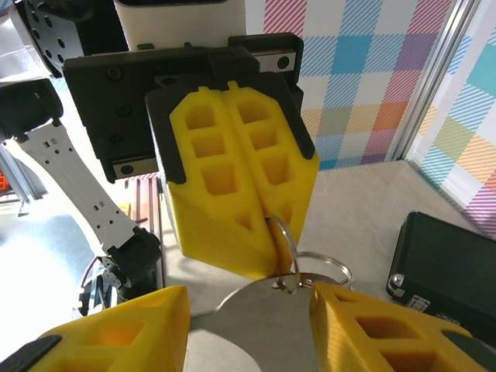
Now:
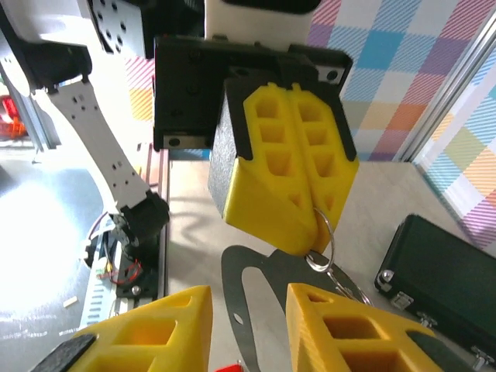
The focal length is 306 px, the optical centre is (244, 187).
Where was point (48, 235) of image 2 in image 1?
[39, 288]
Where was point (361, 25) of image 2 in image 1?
[329, 32]
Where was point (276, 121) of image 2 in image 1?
[212, 129]
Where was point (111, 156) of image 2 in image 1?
[92, 197]
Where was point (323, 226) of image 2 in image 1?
[282, 246]
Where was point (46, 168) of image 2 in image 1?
[33, 219]
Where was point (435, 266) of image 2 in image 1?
[446, 262]
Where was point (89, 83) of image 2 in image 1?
[61, 125]
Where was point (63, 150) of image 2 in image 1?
[49, 199]
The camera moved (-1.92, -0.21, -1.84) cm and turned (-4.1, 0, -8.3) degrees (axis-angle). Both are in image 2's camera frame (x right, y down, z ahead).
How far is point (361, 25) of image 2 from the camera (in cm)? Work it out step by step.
In image 1: (329, 32)
Lens distortion: small
Without the rotation = (329, 32) rotated by (4.1, 0, 8.3) degrees = (356, 18)
Disparity in y = 18 − 25 = -7 px, too small to triangulate
Estimated depth ≈ 65.2 cm
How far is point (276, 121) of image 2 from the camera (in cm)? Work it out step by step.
In image 1: (212, 129)
Lens distortion: small
Without the rotation = (212, 129) rotated by (4.1, 0, 8.3) degrees = (222, 102)
Disparity in x = 222 − 276 = -54 px
Pixels from centre = 222 − 244 = -22 px
Depth = (focal length × move right − pixels from centre × move ahead) / disparity = (306 × (-1.92) − (-22) × (-1.84)) / (-54) = (-587.52 − 40.48) / (-54) = -628 / (-54) = 11.6 cm
